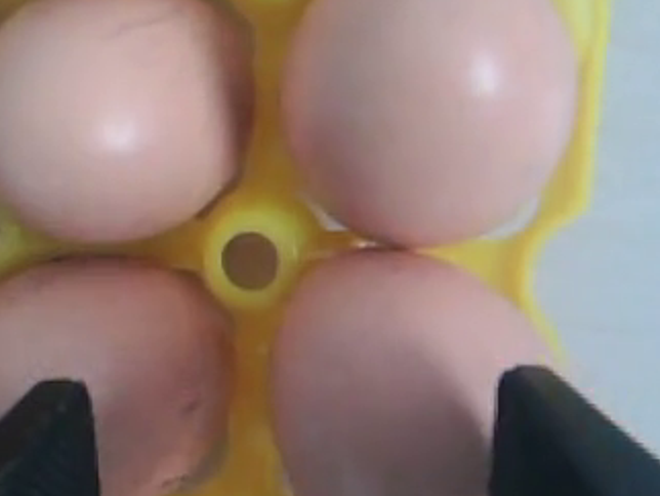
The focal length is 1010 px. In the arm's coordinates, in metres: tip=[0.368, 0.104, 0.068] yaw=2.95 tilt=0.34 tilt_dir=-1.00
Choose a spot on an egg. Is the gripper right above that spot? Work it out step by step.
Egg: pixel (431, 74)
Going straight down, the gripper lands at: (322, 400)
Offset right in the picture ≈ 0.013 m
Offset up in the picture ≈ 0.045 m
Picture right, in the arm's axes = (cos(yaw), sin(yaw)) = (cos(2.95), sin(2.95)) = (-0.982, 0.190)
Picture up, in the arm's axes = (-sin(yaw), cos(yaw)) = (-0.190, -0.982)
Move = offset right × picture right + offset up × picture up = 0.013 × (-0.982, 0.190) + 0.045 × (-0.190, -0.982) = (-0.021, -0.042) m
Target = tip + move = (0.368, 0.104) + (-0.021, -0.042) = (0.347, 0.062) m
Length of the move = √((-0.021)² + (-0.042)²) = 0.047 m
Lined up (within 0.02 m)? 0.047 ≥ 0.02, so no
